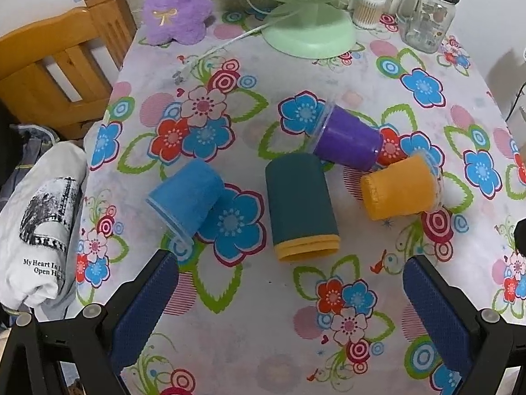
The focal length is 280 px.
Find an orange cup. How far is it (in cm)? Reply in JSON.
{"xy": [399, 190], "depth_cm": 28.1}
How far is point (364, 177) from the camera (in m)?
0.30
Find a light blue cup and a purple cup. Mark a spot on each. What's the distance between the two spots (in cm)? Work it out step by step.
Light blue cup: at (185, 198), depth ≈ 26.8 cm
Purple cup: at (348, 139), depth ≈ 30.4 cm
Gap in the image plane ≈ 18.1 cm
Depth gap = 30.4 − 26.8 = 3.6 cm
Distance = √(gap in the image plane² + depth gap²) = √(18.1² + 3.6²) = 18.5 cm
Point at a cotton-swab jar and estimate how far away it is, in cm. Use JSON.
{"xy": [368, 9], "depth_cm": 44.9}
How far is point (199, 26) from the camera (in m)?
0.43
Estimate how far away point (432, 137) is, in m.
0.38
